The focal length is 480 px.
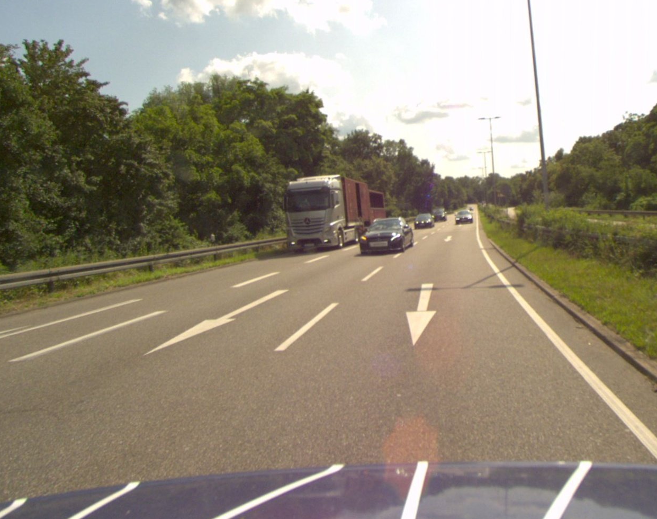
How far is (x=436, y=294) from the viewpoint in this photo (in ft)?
32.0

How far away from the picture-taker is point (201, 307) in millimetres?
10740

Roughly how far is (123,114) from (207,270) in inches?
307

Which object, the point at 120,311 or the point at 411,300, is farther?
the point at 120,311

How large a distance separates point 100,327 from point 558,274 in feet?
29.3

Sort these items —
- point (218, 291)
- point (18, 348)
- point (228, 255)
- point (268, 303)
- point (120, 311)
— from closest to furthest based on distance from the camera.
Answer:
point (18, 348), point (268, 303), point (120, 311), point (218, 291), point (228, 255)

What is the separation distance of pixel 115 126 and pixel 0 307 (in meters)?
10.7

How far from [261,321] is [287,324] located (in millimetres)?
636

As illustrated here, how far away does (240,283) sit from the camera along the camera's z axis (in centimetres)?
1443

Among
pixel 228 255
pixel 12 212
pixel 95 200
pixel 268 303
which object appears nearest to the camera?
pixel 268 303

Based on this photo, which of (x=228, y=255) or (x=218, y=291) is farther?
(x=228, y=255)

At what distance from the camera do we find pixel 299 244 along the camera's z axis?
24959 millimetres

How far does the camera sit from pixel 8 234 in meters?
15.9

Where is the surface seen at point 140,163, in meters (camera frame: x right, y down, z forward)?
(-7.18, -3.90, 20.99)

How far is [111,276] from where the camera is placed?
16.1m

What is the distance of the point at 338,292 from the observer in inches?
430

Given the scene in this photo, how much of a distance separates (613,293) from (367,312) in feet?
13.8

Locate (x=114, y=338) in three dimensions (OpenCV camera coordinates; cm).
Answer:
(-316, 119, 842)

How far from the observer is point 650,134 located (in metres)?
65.5

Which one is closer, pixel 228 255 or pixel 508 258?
pixel 508 258

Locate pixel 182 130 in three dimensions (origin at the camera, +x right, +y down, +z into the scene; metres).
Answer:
(-8.48, -7.97, 31.36)

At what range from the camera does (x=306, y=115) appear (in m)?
43.3

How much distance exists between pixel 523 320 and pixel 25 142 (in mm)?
15189
